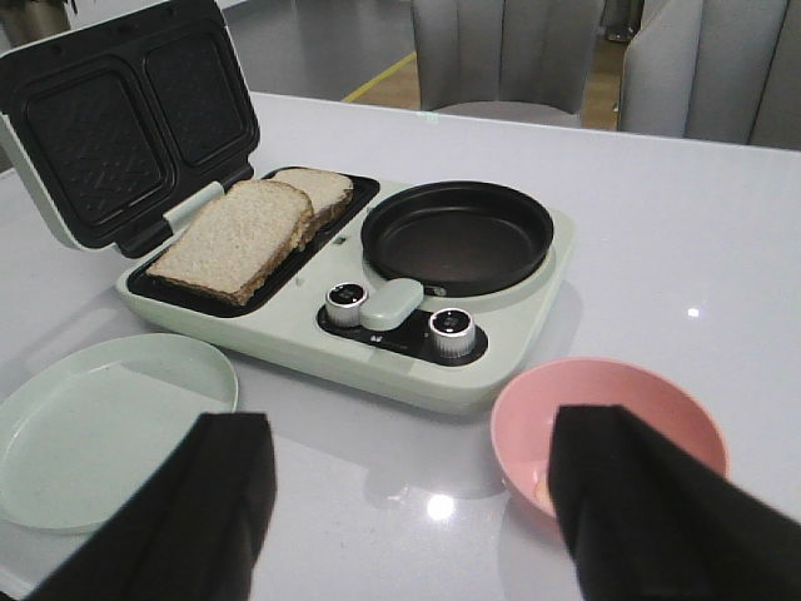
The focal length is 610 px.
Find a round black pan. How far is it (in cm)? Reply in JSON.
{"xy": [468, 238], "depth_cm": 55.5}
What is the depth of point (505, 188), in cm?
57.4
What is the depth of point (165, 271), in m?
0.522
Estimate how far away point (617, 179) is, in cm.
74.0
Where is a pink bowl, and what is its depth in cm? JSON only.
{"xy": [582, 381], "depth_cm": 41.3}
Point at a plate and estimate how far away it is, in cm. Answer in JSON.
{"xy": [90, 426], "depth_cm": 46.9}
